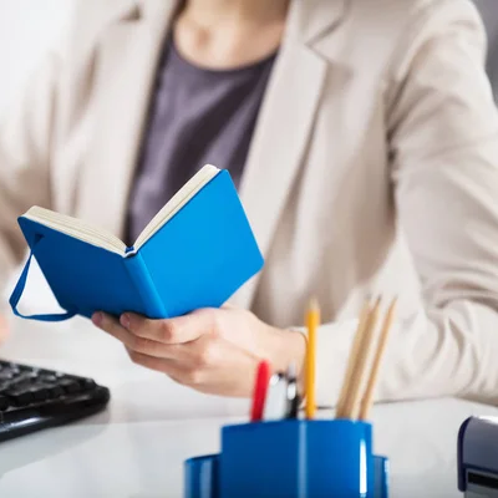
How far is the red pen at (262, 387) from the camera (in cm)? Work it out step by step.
Edges: (266, 360), (255, 422)
Physical size parallel to the image plane ≈ 3.5 cm
Apparent size = √((266 - 255)² + (422 - 360)²) = 63 px
Focal length ≈ 1880 px
Depth = focal length · physical size / apparent size = 1880 · 3.5 / 63 = 104.4 cm
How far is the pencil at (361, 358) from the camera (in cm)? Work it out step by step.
Edges: (376, 298), (348, 418)
Physical size parallel to the image plane ≈ 6.8 cm
Apparent size = √((376 - 348)² + (418 - 298)²) = 123 px
Depth = focal length · physical size / apparent size = 1880 · 6.8 / 123 = 103.9 cm
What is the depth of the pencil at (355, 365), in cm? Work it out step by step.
Edges: (373, 299), (341, 418)
Physical size parallel to the image plane ≈ 6.8 cm
Apparent size = √((373 - 341)² + (418 - 299)²) = 123 px
Depth = focal length · physical size / apparent size = 1880 · 6.8 / 123 = 103.9 cm
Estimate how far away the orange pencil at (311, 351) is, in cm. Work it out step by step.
Edges: (312, 299), (309, 419)
Physical size parallel to the image plane ≈ 6.6 cm
Apparent size = √((312 - 309)² + (419 - 299)²) = 120 px
Depth = focal length · physical size / apparent size = 1880 · 6.6 / 120 = 103.4 cm
